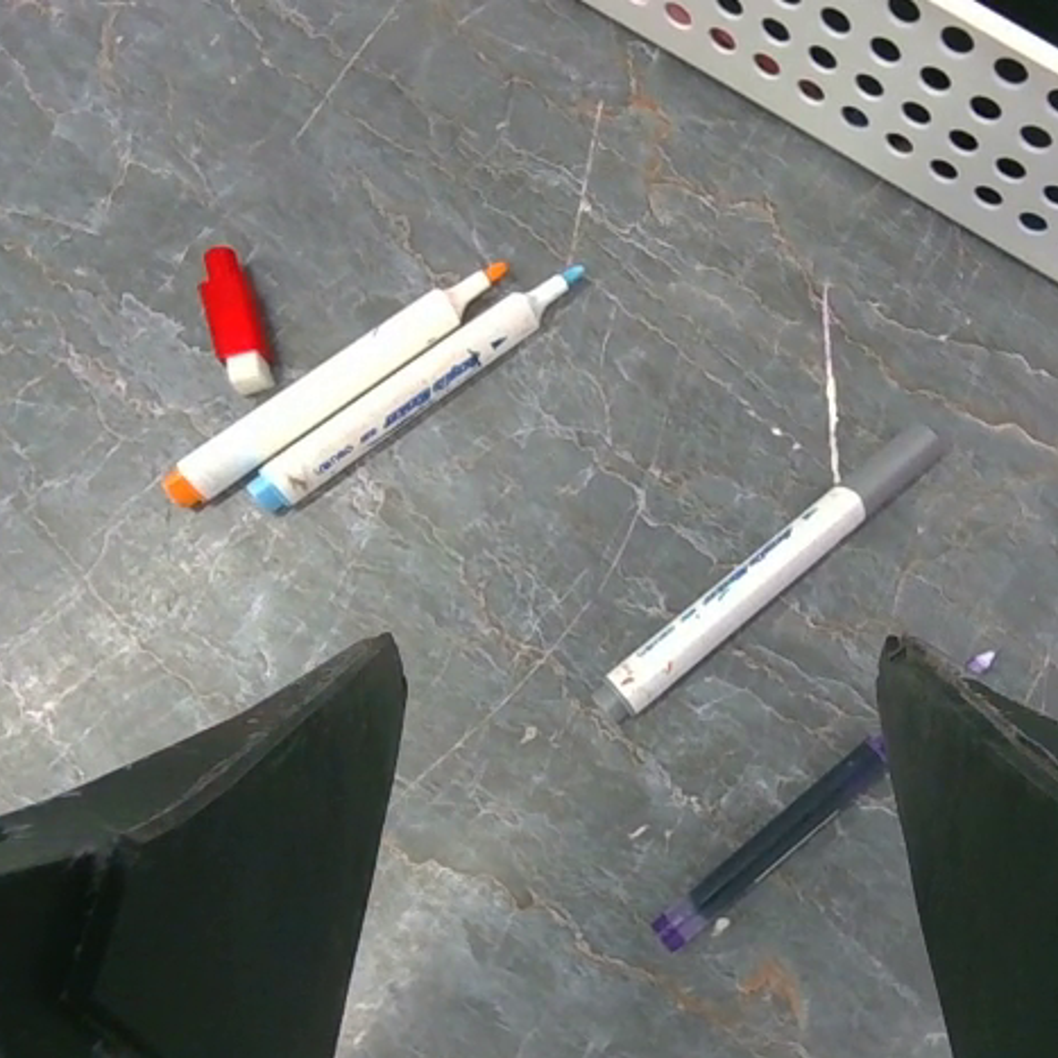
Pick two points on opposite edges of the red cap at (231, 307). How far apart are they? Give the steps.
Physical size ≈ 4.3 cm
Opposite edges: (216, 248), (253, 393)
Size in the image = sqrt((253 - 216)^2 + (393 - 248)^2) = 150 px
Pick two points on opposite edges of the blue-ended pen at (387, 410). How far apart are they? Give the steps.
Physical size ≈ 11.1 cm
Opposite edges: (257, 502), (583, 272)
Size in the image = sqrt((583 - 257)^2 + (502 - 272)^2) = 399 px
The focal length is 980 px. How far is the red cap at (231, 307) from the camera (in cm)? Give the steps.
Depth = focal length * physical size / size in the image = 980 * 4.3 / 150 = 28.1 cm
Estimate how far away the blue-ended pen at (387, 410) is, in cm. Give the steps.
Depth = focal length * physical size / size in the image = 980 * 11.1 / 399 = 27.3 cm
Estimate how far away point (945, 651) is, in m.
0.278
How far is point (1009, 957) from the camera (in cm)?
9.6
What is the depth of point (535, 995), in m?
0.254
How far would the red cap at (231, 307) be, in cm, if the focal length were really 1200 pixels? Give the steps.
Depth = focal length * physical size / size in the image = 1200 * 4.3 / 150 = 34.4 cm
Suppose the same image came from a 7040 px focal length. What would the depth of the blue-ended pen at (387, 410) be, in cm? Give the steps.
Depth = focal length * physical size / size in the image = 7040 * 11.1 / 399 = 195.8 cm
